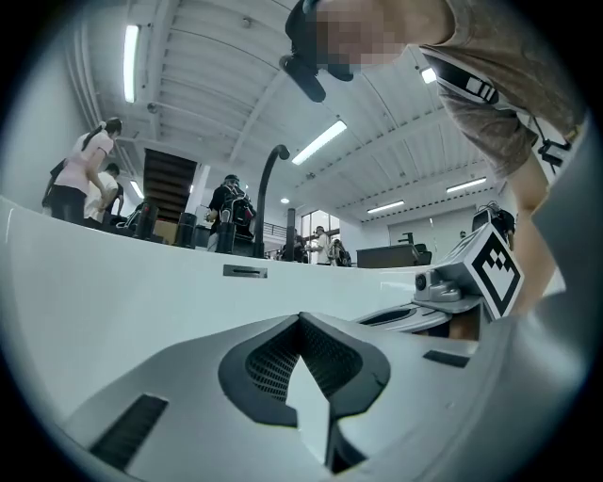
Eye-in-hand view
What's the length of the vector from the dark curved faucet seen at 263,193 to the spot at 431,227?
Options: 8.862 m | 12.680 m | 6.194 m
6.194 m
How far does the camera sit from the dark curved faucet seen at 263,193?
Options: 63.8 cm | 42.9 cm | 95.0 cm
42.9 cm
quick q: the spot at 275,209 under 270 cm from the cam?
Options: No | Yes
No
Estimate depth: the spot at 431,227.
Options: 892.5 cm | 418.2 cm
418.2 cm
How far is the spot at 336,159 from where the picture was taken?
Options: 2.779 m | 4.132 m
2.779 m
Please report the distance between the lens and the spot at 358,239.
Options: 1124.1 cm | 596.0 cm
596.0 cm
